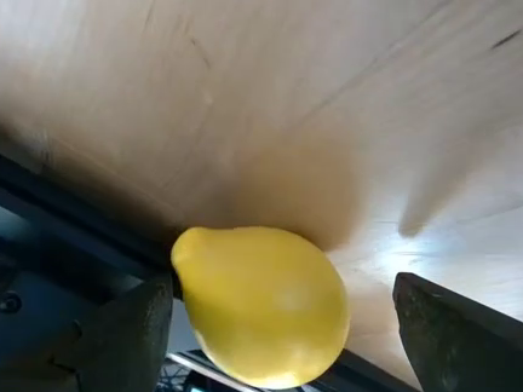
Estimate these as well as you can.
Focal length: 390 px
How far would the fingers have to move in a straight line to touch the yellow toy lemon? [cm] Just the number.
1
